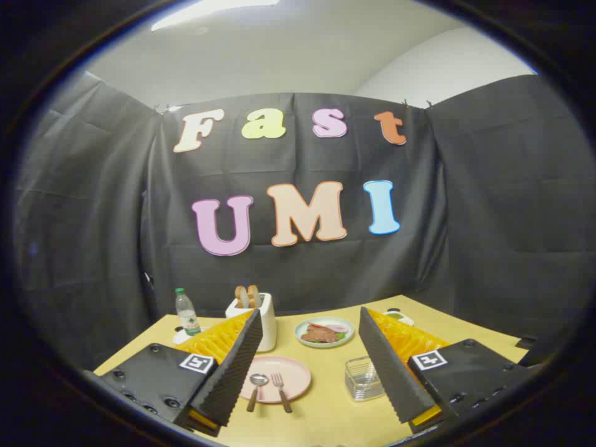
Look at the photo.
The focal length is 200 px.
**Question:** How far into the scene is the spot at pixel x=318, y=200, counting from the camera?
A: 93 centimetres B: 165 centimetres C: 53 centimetres
**Answer:** A

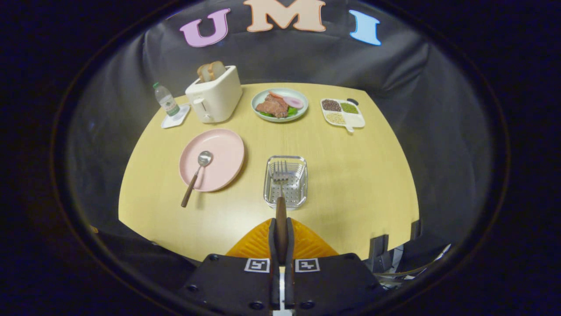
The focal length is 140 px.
**Question:** How far into the scene is the spot at pixel x=324, y=256, counting from the camera?
A: 3 centimetres B: 5 centimetres C: 11 centimetres D: 7 centimetres
**Answer:** D

